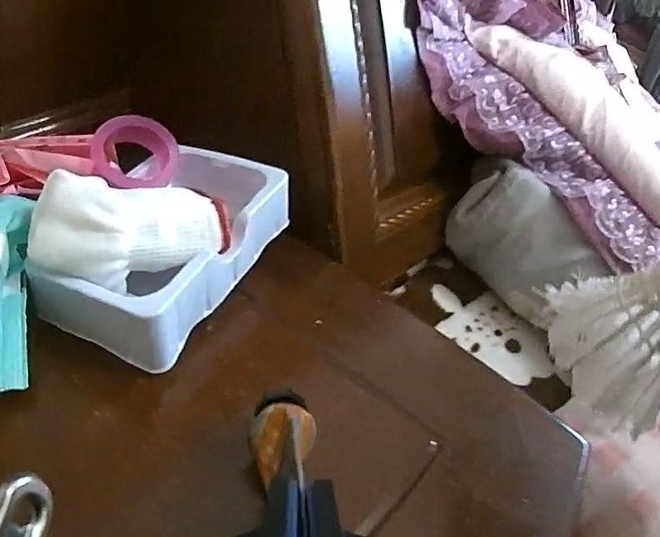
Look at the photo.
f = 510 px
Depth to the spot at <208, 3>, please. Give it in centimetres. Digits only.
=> 27.5
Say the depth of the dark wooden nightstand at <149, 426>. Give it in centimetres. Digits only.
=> 17.0
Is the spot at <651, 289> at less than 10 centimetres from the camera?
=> no
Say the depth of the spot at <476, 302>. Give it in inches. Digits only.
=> 15.5
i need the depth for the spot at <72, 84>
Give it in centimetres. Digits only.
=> 30.2
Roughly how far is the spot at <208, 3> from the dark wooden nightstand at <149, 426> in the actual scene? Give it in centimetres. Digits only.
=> 24.4
